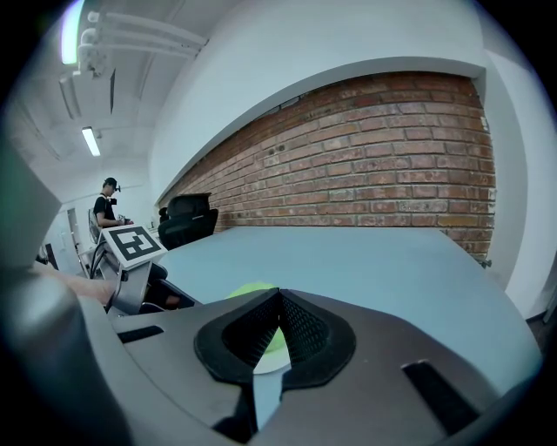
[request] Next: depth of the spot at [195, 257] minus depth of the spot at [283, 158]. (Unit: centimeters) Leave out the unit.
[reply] -17.9
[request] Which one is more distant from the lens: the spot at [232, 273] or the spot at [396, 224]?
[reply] spot at [396, 224]
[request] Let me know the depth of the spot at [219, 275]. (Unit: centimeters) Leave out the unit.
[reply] 32.7
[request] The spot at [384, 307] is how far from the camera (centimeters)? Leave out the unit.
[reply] 14.9
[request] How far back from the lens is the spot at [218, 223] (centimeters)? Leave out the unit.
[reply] 116.6
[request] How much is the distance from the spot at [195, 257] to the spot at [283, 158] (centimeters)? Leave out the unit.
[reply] 62.8
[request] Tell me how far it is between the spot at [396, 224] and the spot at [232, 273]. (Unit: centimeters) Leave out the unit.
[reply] 62.5
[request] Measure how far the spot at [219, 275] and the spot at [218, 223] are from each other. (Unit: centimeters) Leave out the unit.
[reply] 94.5
